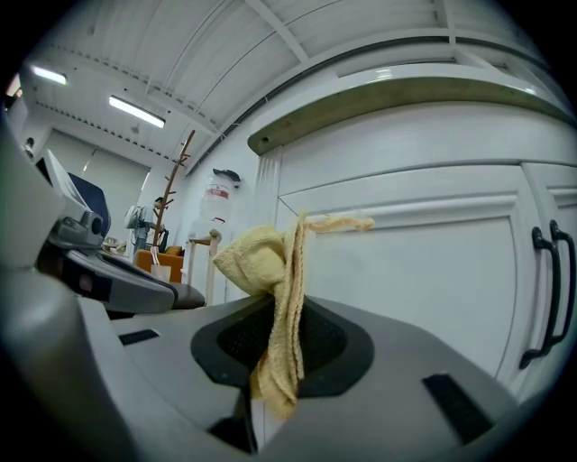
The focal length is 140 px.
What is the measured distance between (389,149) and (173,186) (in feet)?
14.375

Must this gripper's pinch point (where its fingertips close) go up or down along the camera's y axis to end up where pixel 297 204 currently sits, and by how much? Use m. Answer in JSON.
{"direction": "up", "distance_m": 0.080}

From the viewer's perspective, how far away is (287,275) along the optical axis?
0.313 feet

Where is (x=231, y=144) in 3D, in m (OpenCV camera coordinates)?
(-0.893, -1.306, 1.821)

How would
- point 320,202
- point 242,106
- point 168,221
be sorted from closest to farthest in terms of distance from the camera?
1. point 320,202
2. point 242,106
3. point 168,221

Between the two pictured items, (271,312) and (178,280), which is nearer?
(271,312)

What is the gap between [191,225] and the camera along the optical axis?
0.962m

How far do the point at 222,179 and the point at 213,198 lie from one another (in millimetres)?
201

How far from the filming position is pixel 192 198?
238.2cm

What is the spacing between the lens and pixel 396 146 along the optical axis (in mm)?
101

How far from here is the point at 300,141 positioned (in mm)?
173

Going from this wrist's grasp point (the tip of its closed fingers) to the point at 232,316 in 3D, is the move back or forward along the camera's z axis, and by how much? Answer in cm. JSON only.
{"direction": "back", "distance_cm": 4.3}

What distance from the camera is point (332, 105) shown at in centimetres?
12.4

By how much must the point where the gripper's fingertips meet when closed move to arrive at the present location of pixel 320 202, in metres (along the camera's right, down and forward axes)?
(0.039, -0.080, 0.028)

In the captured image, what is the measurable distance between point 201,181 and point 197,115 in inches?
51.04

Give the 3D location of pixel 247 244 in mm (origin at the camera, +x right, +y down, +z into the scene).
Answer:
(-35, 13, 111)

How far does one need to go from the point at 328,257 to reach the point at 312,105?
176 mm

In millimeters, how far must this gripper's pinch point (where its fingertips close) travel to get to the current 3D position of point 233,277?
43

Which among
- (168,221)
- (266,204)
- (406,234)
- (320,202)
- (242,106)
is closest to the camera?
(406,234)

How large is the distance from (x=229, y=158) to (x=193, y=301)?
6.009 feet

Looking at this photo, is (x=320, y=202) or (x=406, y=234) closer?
(x=406, y=234)

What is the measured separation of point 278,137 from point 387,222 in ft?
0.595

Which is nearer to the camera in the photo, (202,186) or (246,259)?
(246,259)

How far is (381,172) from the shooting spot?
106mm

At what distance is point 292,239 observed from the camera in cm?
10.2

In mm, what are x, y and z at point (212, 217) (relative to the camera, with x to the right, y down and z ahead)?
(-636, -93, 1041)

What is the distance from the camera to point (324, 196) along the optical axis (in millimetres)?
134
